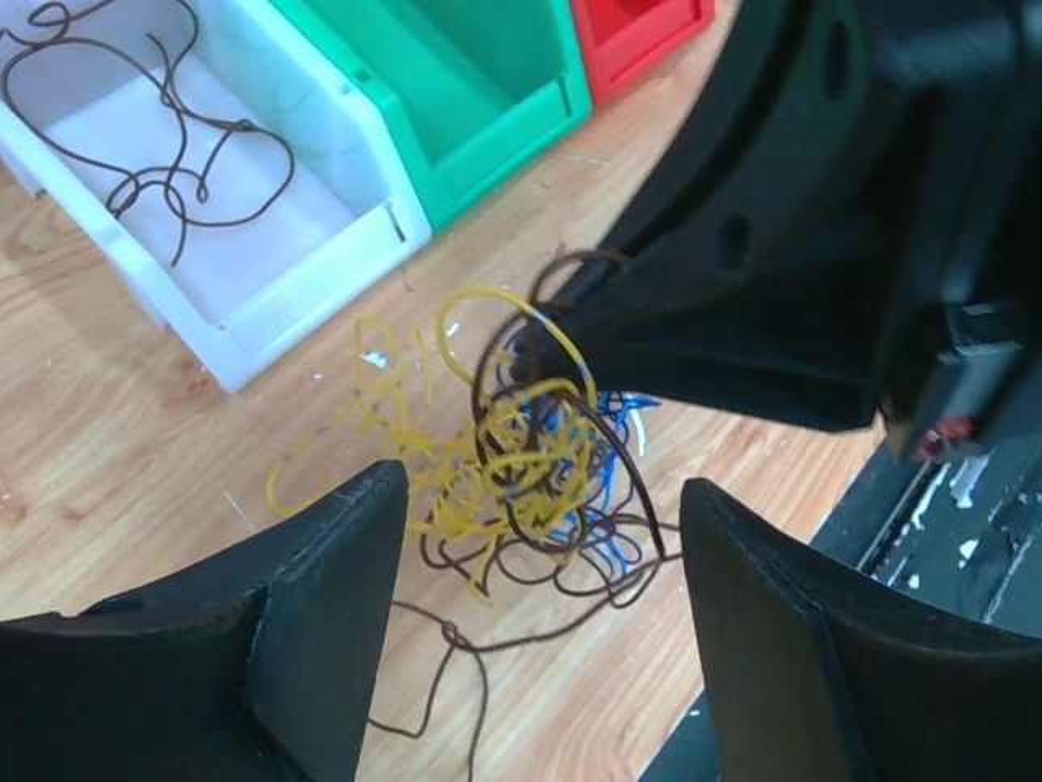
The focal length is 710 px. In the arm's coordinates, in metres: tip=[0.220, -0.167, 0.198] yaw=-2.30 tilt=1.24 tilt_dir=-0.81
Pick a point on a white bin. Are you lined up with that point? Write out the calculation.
White bin: pixel (88, 101)
Spot straight below the gripper: (454, 578)
Offset right in the picture ≈ -0.195 m
Offset up in the picture ≈ 0.217 m
Picture right, in the arm's axes = (cos(yaw), sin(yaw)) = (cos(-2.30), sin(-2.30)) = (-0.666, -0.746)
Picture up, in the arm's axes = (-sin(yaw), cos(yaw)) = (0.746, -0.666)
Move = offset right * picture right + offset up * picture up = -0.195 * (-0.666, -0.746) + 0.217 * (0.746, -0.666) = (0.292, 0.001) m
New position = tip + move = (0.220, -0.167) + (0.292, 0.001) = (0.512, -0.166) m
Distance to move = sqrt(0.292^2 + 0.001^2) = 0.292 m
Lined up (within 0.02 m)? 0.292 >= 0.02, so no
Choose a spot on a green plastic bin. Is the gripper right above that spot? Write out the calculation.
Green plastic bin: pixel (468, 69)
Spot straight below the gripper: (454, 578)
Offset right in the picture ≈ -0.011 m
Offset up in the picture ≈ 0.287 m
Picture right, in the arm's axes = (cos(yaw), sin(yaw)) = (cos(-2.30), sin(-2.30)) = (-0.666, -0.746)
Picture up, in the arm's axes = (-sin(yaw), cos(yaw)) = (0.746, -0.666)
Move = offset right * picture right + offset up * picture up = -0.011 * (-0.666, -0.746) + 0.287 * (0.746, -0.666) = (0.221, -0.183) m
New position = tip + move = (0.220, -0.167) + (0.221, -0.183) = (0.441, -0.350) m
Distance to move = sqrt(0.221^2 + (-0.183)^2) = 0.287 m
Lined up (within 0.02 m)? 0.287 >= 0.02, so no
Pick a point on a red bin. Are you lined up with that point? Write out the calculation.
Red bin: pixel (630, 33)
Spot straight below the gripper: (454, 578)
Offset right in the picture ≈ 0.075 m
Offset up in the picture ≈ 0.295 m
Picture right, in the arm's axes = (cos(yaw), sin(yaw)) = (cos(-2.30), sin(-2.30)) = (-0.666, -0.746)
Picture up, in the arm's axes = (-sin(yaw), cos(yaw)) = (0.746, -0.666)
Move = offset right * picture right + offset up * picture up = 0.075 * (-0.666, -0.746) + 0.295 * (0.746, -0.666) = (0.170, -0.252) m
New position = tip + move = (0.220, -0.167) + (0.170, -0.252) = (0.390, -0.419) m
Distance to move = sqrt(0.170^2 + (-0.252)^2) = 0.304 m
Lined up (within 0.02 m)? 0.304 >= 0.02, so no
